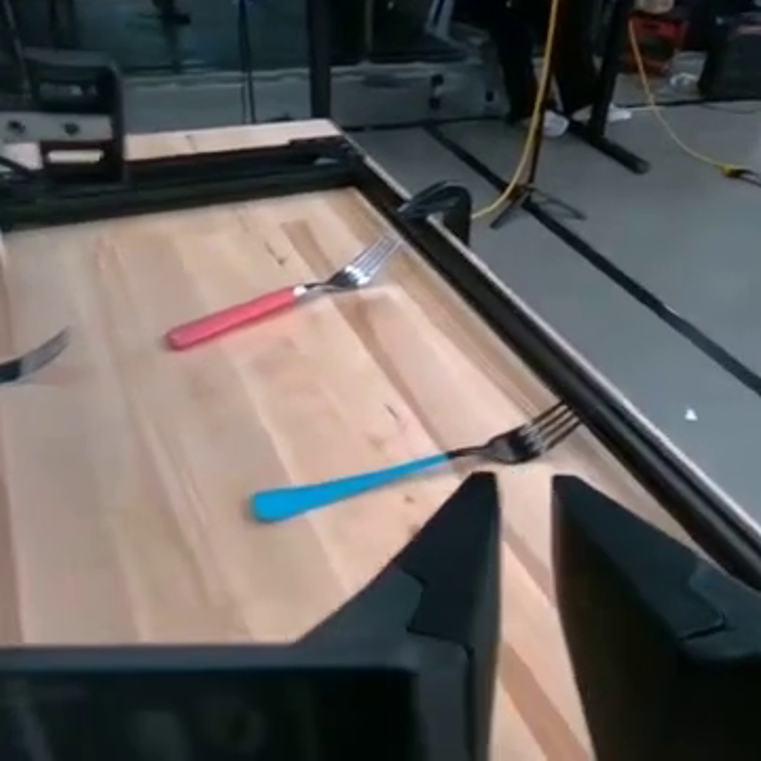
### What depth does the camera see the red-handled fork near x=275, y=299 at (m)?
0.506 m.

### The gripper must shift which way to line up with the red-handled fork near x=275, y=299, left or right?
Left.

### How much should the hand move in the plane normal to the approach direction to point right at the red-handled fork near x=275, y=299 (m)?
Left 0.152 m, then down 0.064 m.

